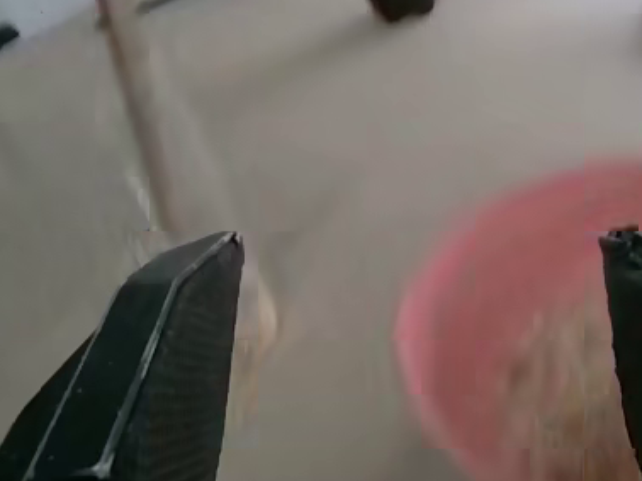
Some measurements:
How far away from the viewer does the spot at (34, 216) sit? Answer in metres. 0.423 m
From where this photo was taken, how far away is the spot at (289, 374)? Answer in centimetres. 26.0 cm
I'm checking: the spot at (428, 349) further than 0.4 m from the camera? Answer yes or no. no
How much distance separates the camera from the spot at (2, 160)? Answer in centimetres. 51.4 cm
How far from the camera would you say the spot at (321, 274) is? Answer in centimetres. 29.8 cm
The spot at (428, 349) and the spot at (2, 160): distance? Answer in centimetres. 42.6 cm
